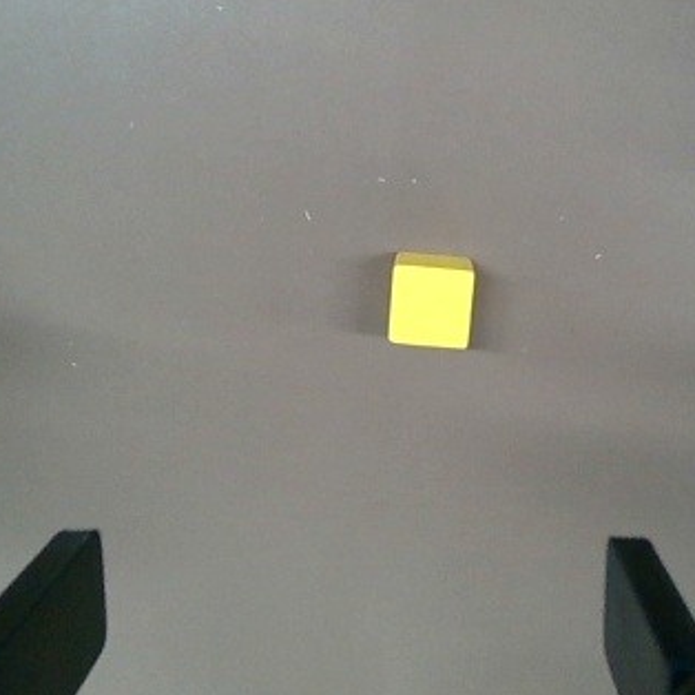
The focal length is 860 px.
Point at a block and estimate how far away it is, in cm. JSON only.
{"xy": [434, 302], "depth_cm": 52.7}
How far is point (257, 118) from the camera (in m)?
0.557
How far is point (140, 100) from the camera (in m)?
0.556
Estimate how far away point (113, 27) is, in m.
0.549
